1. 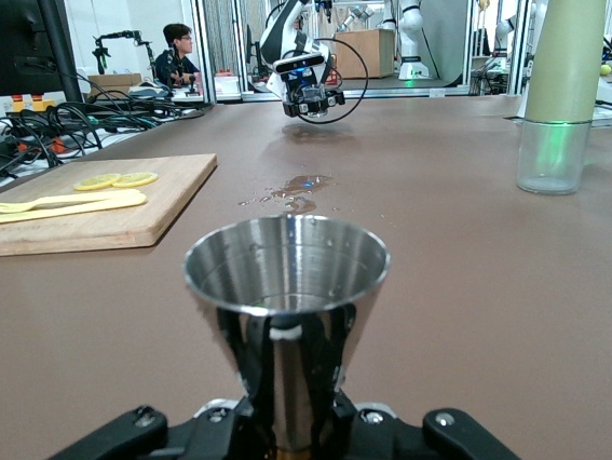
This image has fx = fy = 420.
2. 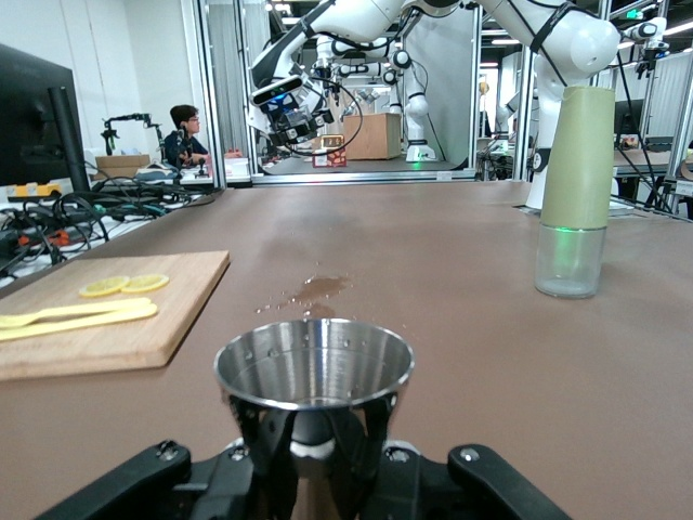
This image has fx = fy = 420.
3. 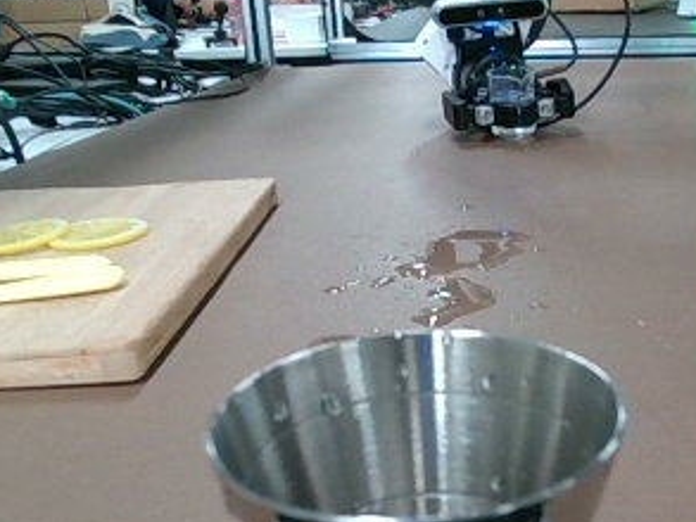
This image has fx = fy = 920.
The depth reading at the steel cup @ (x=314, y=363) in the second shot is 0.128 metres.
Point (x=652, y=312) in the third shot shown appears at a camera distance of 0.445 metres.
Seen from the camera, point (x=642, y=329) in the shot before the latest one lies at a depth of 0.412 metres.
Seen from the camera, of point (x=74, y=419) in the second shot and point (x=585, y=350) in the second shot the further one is point (x=585, y=350) in the second shot.
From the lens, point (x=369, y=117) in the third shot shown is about 1.118 metres away.
